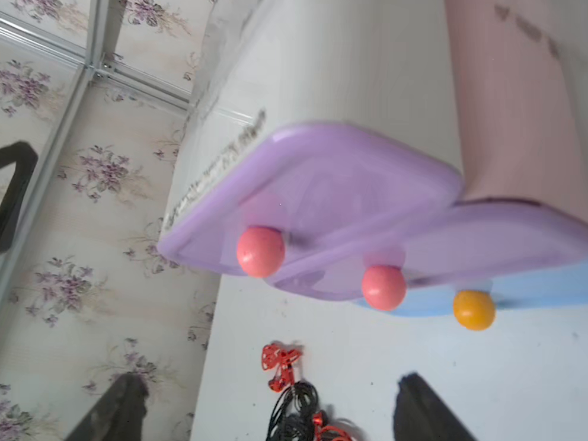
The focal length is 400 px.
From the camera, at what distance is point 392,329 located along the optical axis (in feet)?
1.246

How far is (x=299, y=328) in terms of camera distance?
20.34 inches

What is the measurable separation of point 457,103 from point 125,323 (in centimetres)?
78.3

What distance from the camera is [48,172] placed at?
72.7 cm

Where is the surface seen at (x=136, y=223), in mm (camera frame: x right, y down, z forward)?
(-337, 4, 830)

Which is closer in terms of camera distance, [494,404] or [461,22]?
[461,22]

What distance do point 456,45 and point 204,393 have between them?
715 mm

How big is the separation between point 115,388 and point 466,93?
144 millimetres

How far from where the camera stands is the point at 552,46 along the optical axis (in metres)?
0.186

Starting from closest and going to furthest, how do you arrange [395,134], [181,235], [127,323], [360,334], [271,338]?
[395,134] → [181,235] → [360,334] → [271,338] → [127,323]

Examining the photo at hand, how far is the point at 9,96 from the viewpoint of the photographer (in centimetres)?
74.3

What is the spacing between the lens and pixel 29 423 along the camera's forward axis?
68.5 cm

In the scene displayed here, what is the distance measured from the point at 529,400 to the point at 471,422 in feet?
0.147

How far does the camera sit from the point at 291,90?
0.405 ft

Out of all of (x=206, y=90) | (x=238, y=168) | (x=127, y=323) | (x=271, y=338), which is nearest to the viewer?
(x=238, y=168)

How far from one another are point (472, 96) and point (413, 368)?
25.2 cm

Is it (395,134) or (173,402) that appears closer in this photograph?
(395,134)

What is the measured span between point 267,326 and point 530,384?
0.375 m

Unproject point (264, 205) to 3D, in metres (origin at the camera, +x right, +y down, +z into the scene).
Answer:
(-0.013, -0.006, 0.163)

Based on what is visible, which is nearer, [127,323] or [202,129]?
[202,129]

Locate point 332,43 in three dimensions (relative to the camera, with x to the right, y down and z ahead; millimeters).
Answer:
(12, -53, 124)

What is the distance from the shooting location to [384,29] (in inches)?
5.13

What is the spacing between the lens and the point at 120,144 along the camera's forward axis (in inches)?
33.09
